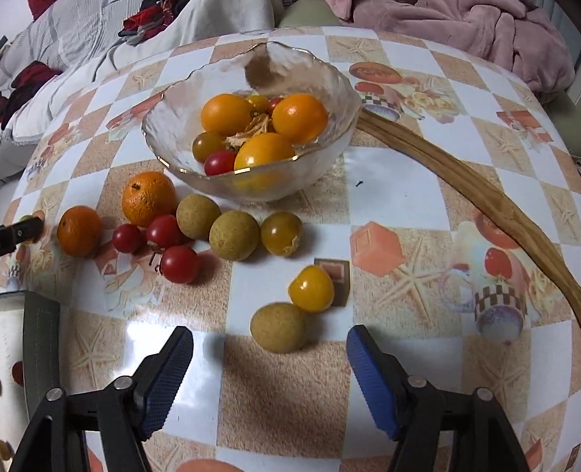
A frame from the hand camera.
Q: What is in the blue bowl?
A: The bowl is clear, not blue; it holds fruit.
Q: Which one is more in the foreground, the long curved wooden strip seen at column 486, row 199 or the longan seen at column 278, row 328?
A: the longan
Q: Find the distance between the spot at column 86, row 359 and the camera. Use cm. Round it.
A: 12 centimetres
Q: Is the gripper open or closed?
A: The gripper is open, with a gap between its two black fingers.
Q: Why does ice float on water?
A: Ice is less dense than liquid water because its molecules are spaced farther apart.
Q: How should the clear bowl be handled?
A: Hold it level and steady by its sides so the fruit doesn't roll out.
